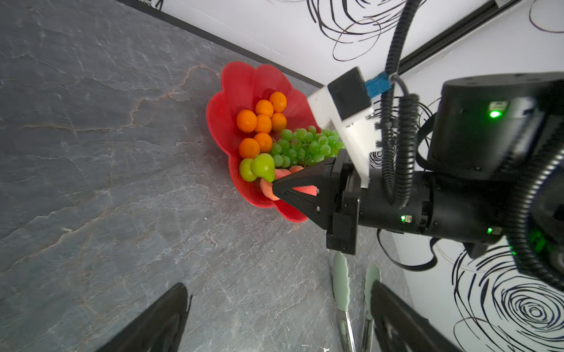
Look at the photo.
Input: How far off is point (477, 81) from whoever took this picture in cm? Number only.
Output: 13.1
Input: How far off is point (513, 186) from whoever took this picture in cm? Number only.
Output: 14.4
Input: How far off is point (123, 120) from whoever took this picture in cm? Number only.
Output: 22.3
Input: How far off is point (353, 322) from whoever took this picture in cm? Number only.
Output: 38.8
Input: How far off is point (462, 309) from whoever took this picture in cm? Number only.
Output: 55.7
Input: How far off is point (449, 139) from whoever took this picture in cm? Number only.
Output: 14.3
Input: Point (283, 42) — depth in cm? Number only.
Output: 44.0
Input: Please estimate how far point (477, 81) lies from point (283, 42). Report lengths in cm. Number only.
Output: 40.2
